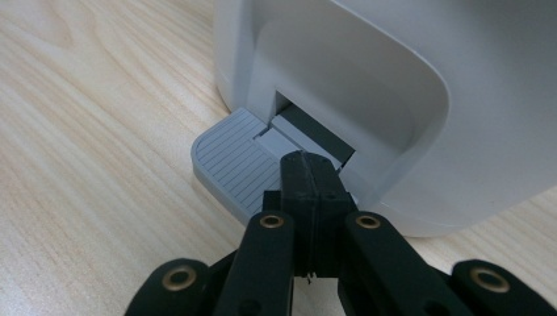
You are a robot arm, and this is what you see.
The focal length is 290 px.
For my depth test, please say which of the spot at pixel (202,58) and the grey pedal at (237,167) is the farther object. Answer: the spot at pixel (202,58)
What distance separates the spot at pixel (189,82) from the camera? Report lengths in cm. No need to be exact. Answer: 16 cm
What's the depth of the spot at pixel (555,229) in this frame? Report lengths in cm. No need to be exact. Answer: 15 cm
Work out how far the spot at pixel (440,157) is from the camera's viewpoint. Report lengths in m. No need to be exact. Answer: 0.08 m
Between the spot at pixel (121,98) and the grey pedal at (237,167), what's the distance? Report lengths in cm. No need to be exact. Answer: 7 cm
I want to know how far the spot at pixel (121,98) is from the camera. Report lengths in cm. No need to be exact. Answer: 14 cm
